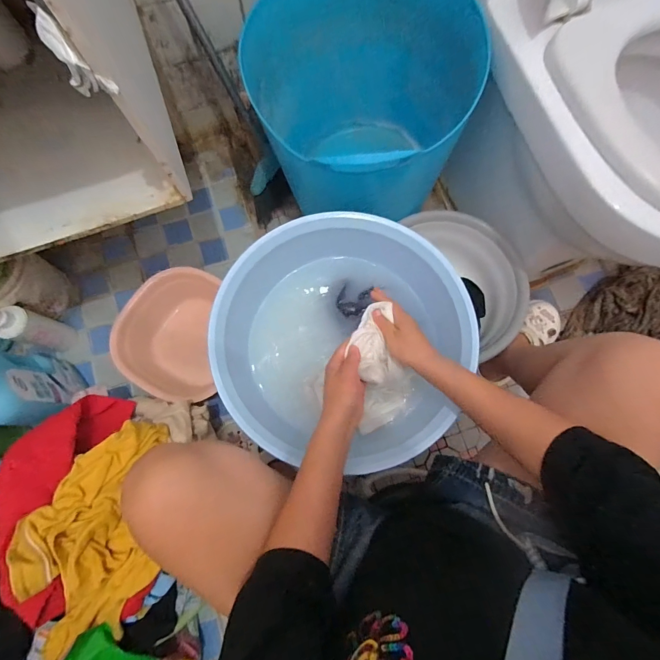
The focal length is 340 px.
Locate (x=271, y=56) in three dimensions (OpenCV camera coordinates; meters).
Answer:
(-0.115, -0.530, 0.685)

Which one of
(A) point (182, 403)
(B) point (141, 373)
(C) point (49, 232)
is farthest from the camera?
(B) point (141, 373)

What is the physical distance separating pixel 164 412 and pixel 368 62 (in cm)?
86.0

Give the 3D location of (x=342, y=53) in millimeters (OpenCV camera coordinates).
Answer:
(27, -604, 774)

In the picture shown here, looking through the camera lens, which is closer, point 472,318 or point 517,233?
point 472,318

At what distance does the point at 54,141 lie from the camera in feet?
1.888

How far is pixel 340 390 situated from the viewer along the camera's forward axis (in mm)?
415

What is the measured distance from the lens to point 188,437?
0.577m

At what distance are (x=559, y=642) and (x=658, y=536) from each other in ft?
0.378

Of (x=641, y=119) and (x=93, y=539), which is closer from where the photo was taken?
(x=93, y=539)

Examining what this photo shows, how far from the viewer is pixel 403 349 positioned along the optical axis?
464 mm

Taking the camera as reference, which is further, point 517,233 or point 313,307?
point 517,233

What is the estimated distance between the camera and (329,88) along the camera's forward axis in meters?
0.820

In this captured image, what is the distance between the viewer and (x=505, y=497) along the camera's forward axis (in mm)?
425

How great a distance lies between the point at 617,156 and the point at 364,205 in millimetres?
425

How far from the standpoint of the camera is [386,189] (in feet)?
2.438

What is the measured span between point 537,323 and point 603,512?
56.0 cm

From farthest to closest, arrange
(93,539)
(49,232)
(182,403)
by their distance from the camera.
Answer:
(182,403)
(49,232)
(93,539)

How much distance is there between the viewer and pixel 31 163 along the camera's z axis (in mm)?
564

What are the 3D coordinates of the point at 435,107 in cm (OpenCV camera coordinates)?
(23.7, -49.6, 78.6)

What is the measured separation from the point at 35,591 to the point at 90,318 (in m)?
0.598

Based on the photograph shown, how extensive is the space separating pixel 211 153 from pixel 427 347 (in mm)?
868

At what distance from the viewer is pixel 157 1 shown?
67.1 cm
